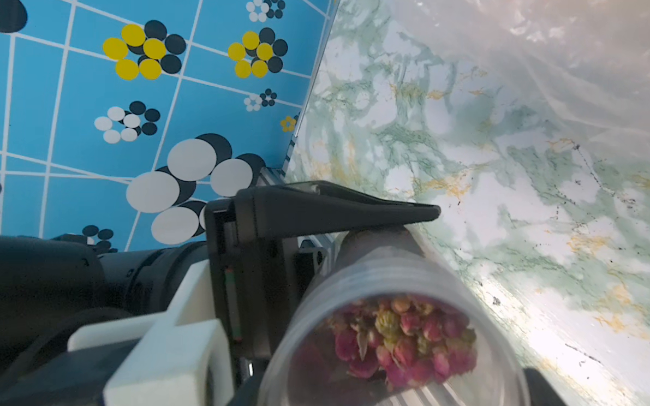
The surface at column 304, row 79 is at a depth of 68.8 cm.
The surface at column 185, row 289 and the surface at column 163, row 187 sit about 58.6 cm from each other.
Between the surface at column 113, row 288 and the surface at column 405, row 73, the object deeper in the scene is the surface at column 405, row 73.
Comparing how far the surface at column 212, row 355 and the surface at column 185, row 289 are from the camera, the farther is the surface at column 185, row 289.
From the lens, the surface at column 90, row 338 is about 11.5 cm away.
